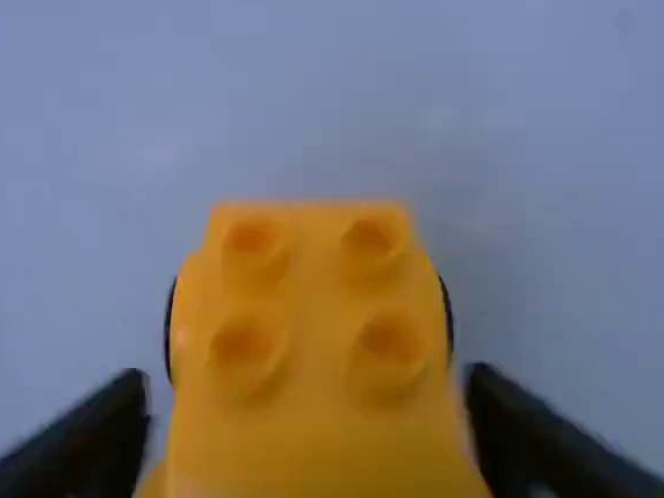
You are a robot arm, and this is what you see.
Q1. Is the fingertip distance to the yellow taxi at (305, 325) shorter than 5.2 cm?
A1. Yes

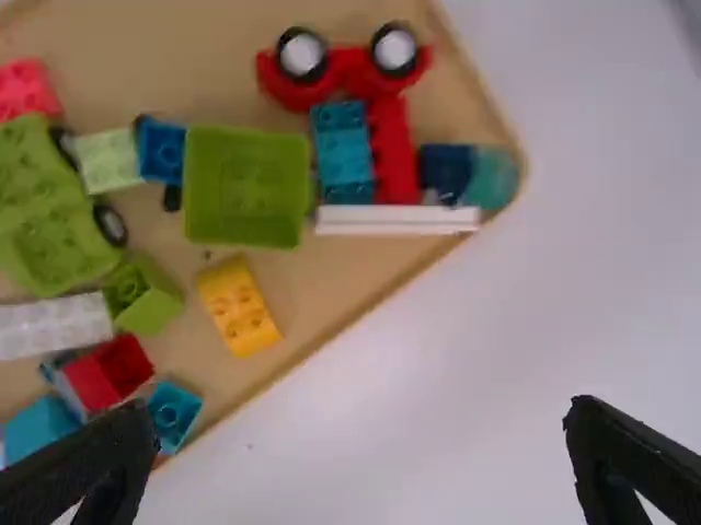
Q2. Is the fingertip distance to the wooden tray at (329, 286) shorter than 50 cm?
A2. Yes

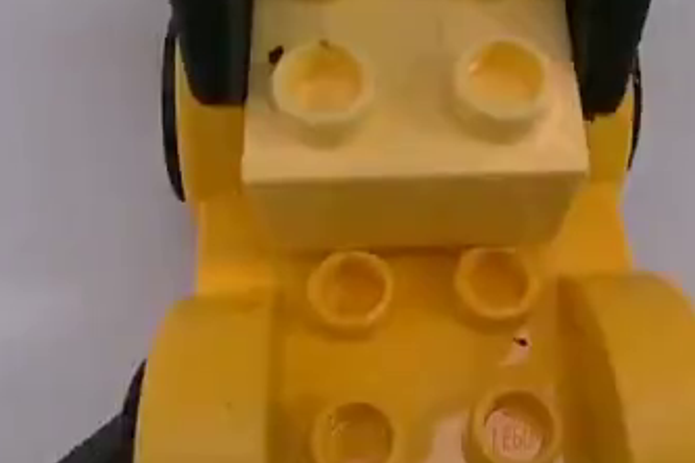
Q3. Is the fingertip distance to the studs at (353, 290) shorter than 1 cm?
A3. No

